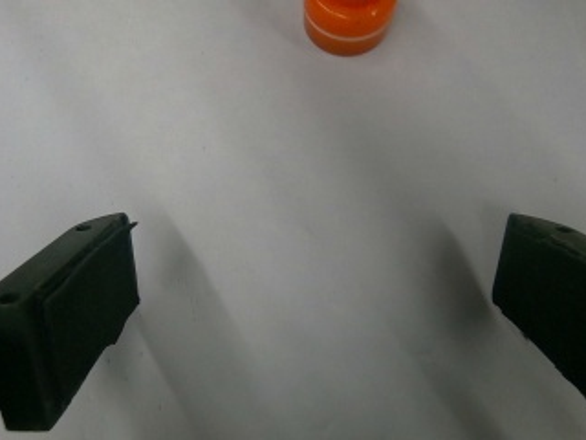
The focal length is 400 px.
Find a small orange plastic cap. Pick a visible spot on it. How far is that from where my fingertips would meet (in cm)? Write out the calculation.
Where the fingertips would meet: pixel (312, 243), depth: about 11.2 cm
Small orange plastic cap: pixel (348, 22), depth: about 10.6 cm
Ahead = object depth - fingertip depth = 10.6 - 11.2 = -0.6 cm
Right of the fingertips: about 0.9 cm
Down from the fingertips: about -5.9 cm
Straight-line distance = sqrt(ahead^2 + right^2 + down^2) = sqrt((-0.6)^2 + 0.9^2 + (-5.9)^2) = 6.0 cm
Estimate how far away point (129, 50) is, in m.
0.122
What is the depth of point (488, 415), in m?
0.099
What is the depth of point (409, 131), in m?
0.116
